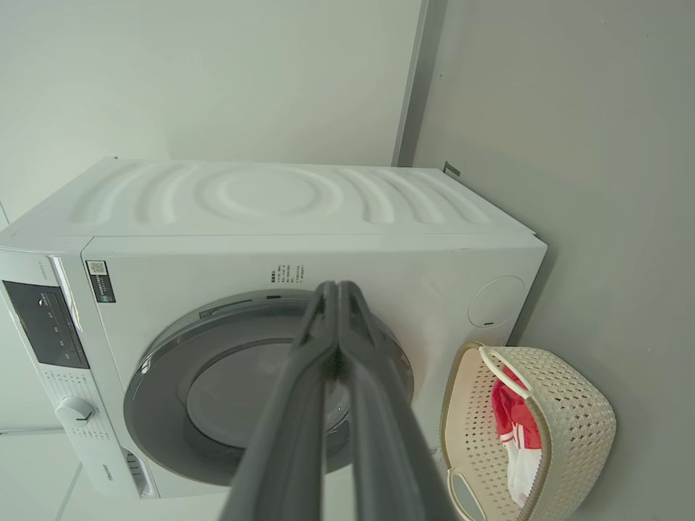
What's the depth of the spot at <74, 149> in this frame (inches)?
22.3 in
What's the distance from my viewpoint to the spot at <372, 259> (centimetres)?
25.4 cm
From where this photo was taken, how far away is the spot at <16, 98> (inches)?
20.4 in
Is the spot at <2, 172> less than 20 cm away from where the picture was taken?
no
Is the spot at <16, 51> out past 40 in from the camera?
no
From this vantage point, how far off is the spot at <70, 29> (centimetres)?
50.2 cm
